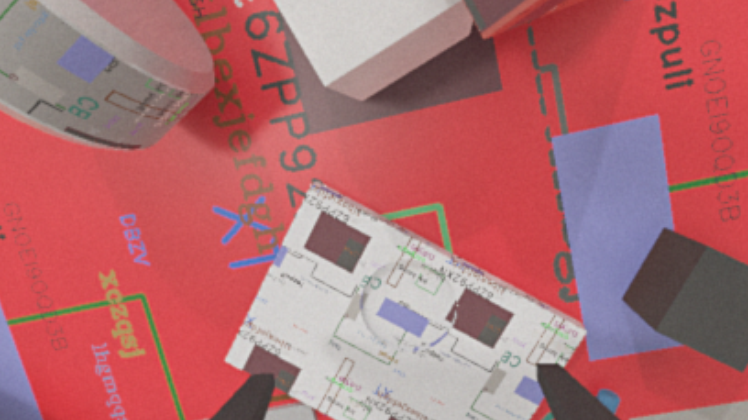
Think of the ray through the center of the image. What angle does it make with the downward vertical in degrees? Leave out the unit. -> 12
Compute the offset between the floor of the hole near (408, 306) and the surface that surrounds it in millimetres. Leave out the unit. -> 4
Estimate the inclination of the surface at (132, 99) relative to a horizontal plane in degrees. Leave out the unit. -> 68
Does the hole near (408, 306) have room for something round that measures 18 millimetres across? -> Yes
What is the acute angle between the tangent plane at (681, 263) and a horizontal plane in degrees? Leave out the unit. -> 90
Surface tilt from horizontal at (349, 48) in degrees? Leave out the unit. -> 0
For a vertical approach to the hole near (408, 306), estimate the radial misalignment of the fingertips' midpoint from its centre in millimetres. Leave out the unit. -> 11
